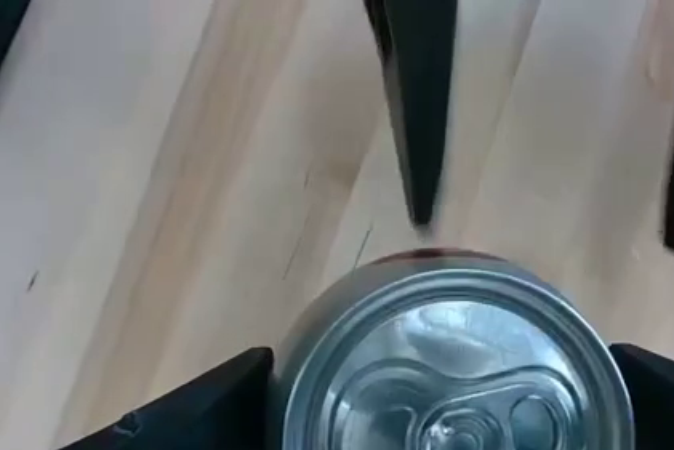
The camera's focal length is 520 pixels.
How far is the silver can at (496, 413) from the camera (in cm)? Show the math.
Actual size ≈ 6.6 cm
Opposite edges: (269, 413), (629, 413)
Size in the image = 629 - 269 = 360 px
Depth = focal length × actual size / size in the image = 520 × 6.6 / 360 = 9.5 cm
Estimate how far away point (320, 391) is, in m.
0.090
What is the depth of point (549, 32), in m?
0.218
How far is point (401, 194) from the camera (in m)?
0.206
